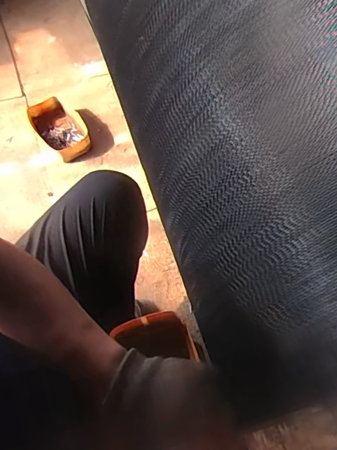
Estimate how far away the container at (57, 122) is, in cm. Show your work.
Endpoints: (37, 103), (86, 153)
Real size ≈ 20.5 cm
Size in pixels = sqrt((86 - 37)^2 + (153 - 103)^2) = 70 px
Focal length ≈ 390 px
Distance = focal length * real size / size in pixels = 390 * 20.5 / 70 = 114.2 cm
